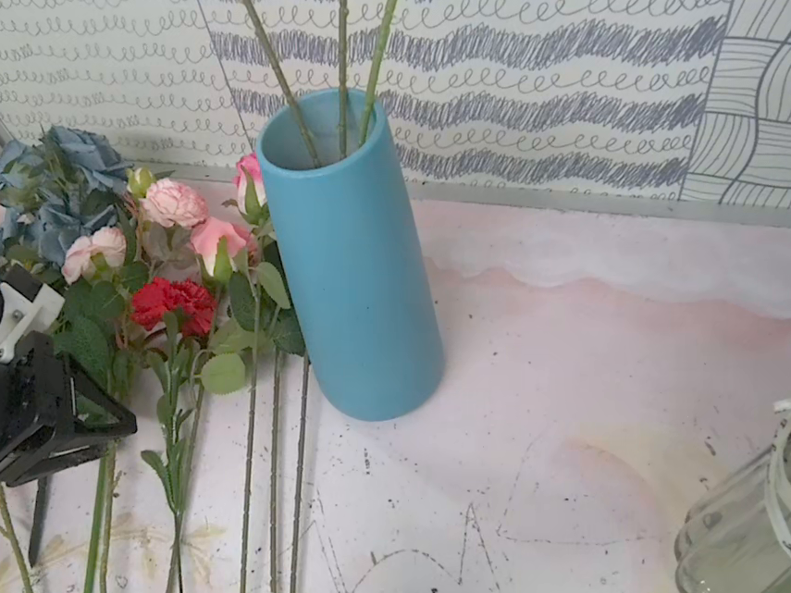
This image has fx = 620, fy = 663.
Question: To reach the red carnation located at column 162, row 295, which way would the blue vase need to slide across the image, right or left?
Answer: Left

Question: To end up at the blue vase, should the salmon-pink rose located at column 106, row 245 be nudged left or right?
Answer: Right

Question: Is the blue vase less wide than 20cm? Return a boolean.
Answer: True

Question: The blue vase is the goal; which way does the red carnation move relative to the camera: farther or closer?
Answer: Closer

